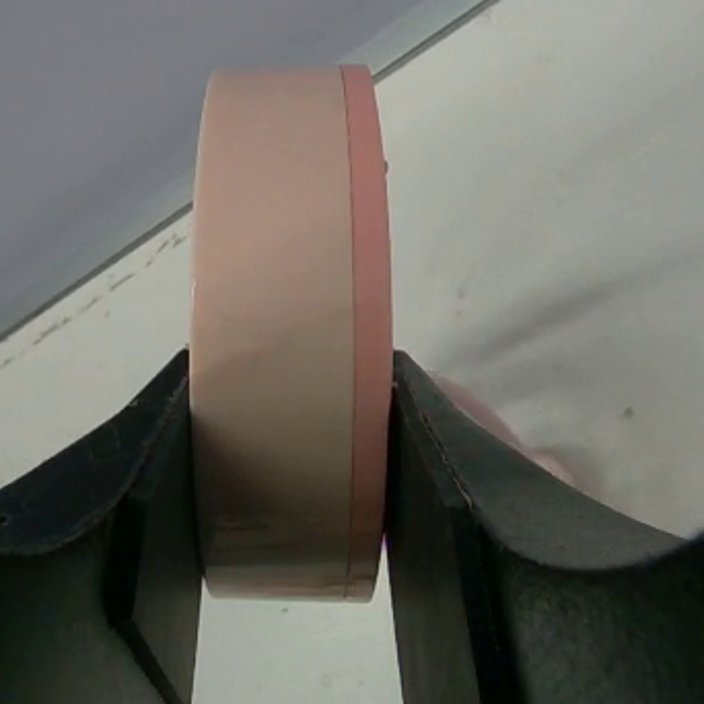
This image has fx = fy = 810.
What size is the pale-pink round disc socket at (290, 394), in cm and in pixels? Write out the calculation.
Real size ≈ 8.0 cm
Edge pixels: (290, 71), (290, 595)
Size in the image = 595 - 71 = 524 px
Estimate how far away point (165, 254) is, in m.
0.463
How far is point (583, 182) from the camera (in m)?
0.318
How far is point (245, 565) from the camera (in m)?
0.118
